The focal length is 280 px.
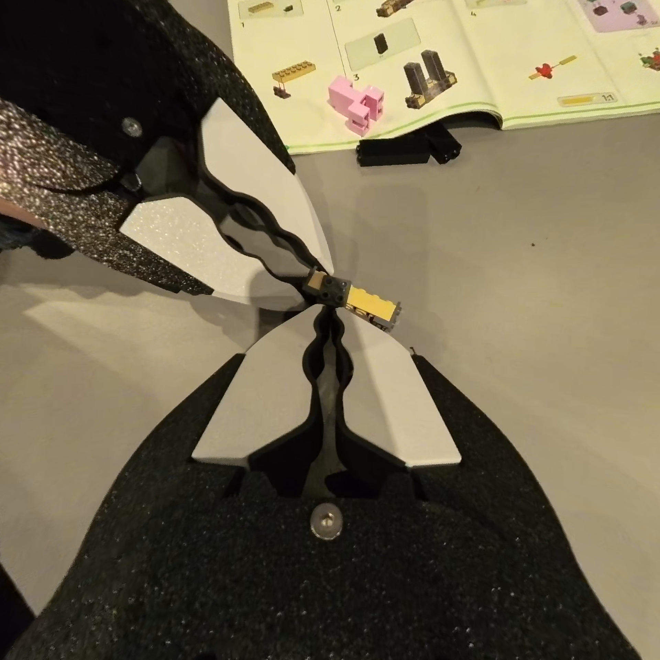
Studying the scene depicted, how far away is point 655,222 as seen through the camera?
0.188 m

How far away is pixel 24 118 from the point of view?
86mm

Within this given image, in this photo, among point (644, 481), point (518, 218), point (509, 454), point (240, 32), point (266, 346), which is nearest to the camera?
point (509, 454)

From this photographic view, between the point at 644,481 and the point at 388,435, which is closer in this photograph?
the point at 388,435

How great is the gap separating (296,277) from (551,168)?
0.200m

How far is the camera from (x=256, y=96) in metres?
0.117

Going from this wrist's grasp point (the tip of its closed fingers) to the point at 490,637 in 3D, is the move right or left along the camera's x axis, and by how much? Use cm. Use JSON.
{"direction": "right", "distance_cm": 2.2}

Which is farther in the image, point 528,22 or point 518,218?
point 528,22

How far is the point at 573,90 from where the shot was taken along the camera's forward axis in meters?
0.215

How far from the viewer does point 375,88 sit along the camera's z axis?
0.621ft

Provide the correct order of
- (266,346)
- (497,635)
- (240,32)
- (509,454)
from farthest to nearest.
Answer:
(240,32) → (266,346) → (509,454) → (497,635)

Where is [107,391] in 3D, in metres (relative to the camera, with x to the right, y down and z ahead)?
(-0.123, 0.034, 0.153)

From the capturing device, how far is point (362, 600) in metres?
0.041

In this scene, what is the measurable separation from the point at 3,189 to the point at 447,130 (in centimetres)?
23.8

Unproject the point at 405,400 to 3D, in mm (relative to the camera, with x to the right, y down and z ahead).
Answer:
(21, 20, 79)

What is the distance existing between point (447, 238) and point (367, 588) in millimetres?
186

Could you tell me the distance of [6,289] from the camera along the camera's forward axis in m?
0.167

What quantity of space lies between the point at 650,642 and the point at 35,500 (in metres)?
0.298

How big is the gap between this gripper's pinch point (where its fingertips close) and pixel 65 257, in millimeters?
173

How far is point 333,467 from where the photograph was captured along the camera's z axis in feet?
0.473

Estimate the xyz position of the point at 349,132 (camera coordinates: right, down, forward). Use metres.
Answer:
(0.014, -0.145, 0.204)

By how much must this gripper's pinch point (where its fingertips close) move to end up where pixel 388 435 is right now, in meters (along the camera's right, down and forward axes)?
(0.014, 0.036, -0.074)

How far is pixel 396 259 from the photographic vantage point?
0.178 metres

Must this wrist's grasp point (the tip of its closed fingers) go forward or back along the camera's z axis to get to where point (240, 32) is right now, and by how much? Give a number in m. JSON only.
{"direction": "forward", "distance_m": 0.086}

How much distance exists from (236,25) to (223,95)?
204 mm

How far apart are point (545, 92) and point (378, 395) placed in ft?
0.942

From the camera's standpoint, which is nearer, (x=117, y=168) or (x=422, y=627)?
(x=422, y=627)
